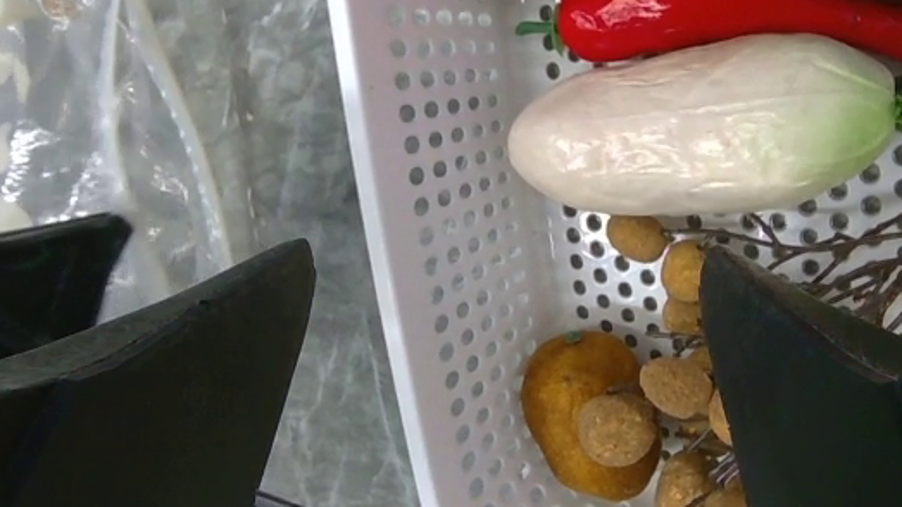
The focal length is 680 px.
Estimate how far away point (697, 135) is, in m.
0.209
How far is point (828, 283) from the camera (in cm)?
24.2
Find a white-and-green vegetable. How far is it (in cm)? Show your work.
Position in the image: (756, 123)
Edge pixels: (780, 35), (799, 203)
Size in the image = sqrt((799 - 780)**2 + (203 - 35)**2) = 169 px
Actual size ~ 5.2 cm
Depth = focal length * actual size / size in the image = 680 * 5.2 / 169 = 20.9 cm
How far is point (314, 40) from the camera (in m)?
0.346
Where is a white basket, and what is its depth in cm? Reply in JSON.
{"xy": [487, 269], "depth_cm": 27.9}
